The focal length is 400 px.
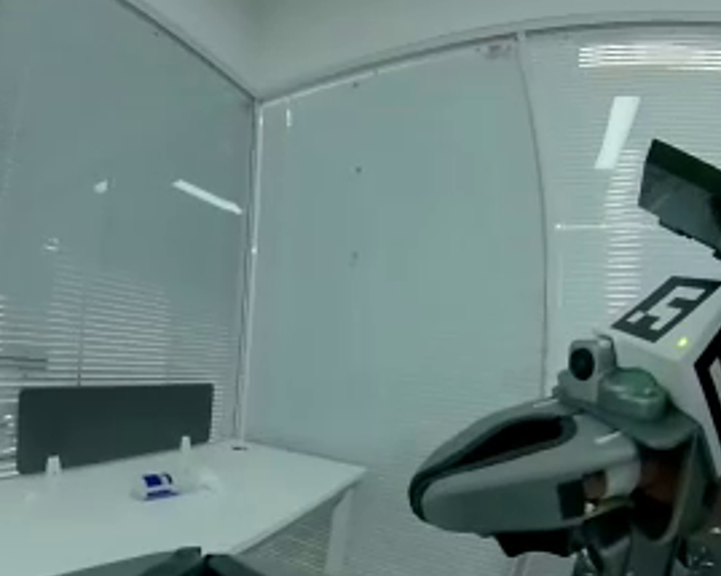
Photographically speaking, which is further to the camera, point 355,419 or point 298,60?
point 298,60

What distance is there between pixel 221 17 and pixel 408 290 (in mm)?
1446

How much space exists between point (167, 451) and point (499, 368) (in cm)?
114.2

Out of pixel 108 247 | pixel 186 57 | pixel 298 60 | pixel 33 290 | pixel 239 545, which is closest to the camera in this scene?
pixel 239 545

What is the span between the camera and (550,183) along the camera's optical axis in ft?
4.61

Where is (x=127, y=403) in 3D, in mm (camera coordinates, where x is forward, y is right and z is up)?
(1034, -680, -340)

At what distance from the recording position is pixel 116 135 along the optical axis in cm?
110.5

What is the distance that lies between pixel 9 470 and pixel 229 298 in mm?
1066

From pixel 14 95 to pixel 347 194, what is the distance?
1.19 m

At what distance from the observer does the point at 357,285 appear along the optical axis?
155.7 cm

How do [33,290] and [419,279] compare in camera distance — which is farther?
[419,279]

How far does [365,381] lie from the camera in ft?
4.87

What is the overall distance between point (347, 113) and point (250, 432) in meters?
1.38

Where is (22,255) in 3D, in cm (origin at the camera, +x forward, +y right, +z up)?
(78.5, -82.3, 11.6)

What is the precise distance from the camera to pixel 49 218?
2.851 feet

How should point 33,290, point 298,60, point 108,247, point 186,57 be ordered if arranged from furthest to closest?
point 298,60, point 186,57, point 108,247, point 33,290

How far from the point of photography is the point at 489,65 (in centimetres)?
152.6

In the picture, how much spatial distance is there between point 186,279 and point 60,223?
53.0 cm

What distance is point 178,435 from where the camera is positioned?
123.3 cm

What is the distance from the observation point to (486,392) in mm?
1361

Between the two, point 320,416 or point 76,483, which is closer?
point 76,483

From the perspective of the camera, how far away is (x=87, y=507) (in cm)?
65.3

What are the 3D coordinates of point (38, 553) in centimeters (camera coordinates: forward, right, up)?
(44.1, -51.4, -45.4)
